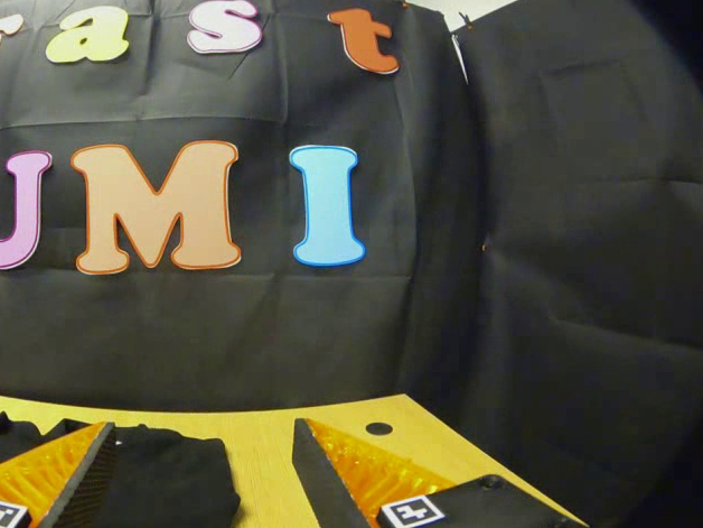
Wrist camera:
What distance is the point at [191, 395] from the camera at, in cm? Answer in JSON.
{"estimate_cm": 69.3}
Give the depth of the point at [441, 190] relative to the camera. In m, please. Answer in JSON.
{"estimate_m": 0.958}
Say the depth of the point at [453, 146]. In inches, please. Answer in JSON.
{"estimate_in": 39.0}
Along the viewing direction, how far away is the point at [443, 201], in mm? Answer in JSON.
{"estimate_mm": 960}
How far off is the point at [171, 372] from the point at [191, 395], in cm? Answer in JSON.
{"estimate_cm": 7.4}
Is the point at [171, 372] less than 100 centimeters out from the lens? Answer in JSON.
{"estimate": true}
